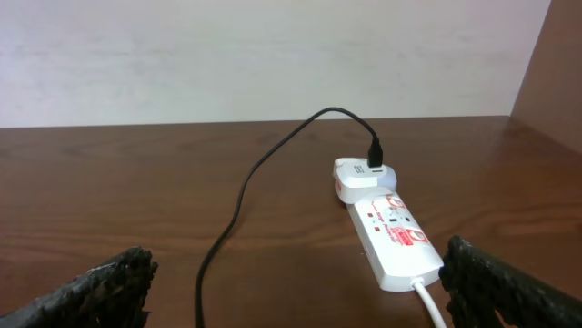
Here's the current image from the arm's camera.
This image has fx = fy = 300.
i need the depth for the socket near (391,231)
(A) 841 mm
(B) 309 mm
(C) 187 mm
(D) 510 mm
(B)
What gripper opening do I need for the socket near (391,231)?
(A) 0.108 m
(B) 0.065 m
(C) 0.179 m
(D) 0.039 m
(B)
